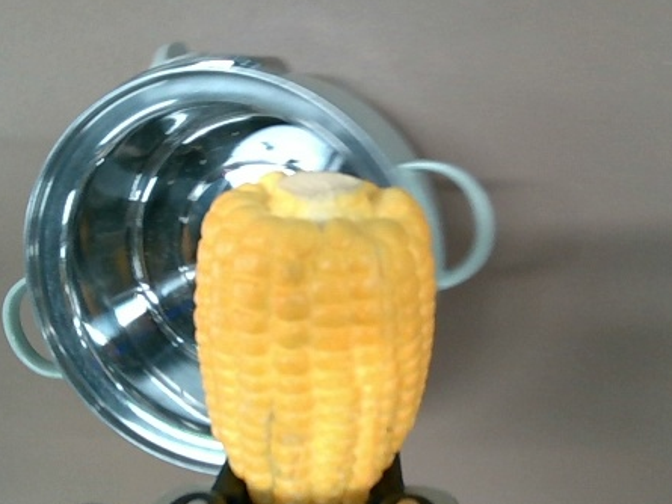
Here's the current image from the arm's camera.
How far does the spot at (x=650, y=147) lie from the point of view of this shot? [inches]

approx. 15.4 in

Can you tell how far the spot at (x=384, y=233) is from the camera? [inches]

approx. 4.7 in

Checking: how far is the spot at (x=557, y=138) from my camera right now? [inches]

approx. 15.8 in

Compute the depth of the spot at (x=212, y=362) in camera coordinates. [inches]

approx. 4.8 in

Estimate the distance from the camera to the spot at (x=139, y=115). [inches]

approx. 13.2 in

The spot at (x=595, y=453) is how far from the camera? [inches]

approx. 17.4 in

